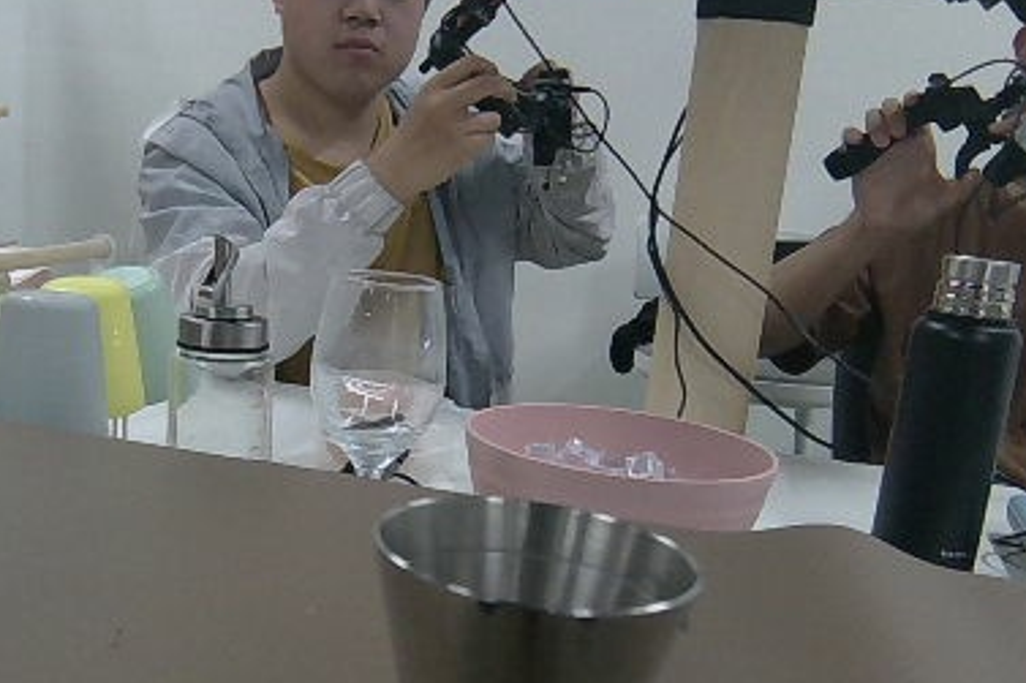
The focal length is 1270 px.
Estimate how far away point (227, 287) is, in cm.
70.4
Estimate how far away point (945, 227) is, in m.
1.524
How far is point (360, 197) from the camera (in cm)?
122.6
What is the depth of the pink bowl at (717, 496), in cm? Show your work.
True size ~ 17.8 cm
Edges: (467, 435), (764, 490)
Size in pixels = sqrt((764 - 467)**2 + (490 - 435)**2) = 302 px
Distance from the camera = focal length * true size / size in pixels = 1270 * 17.8 / 302 = 74.9 cm
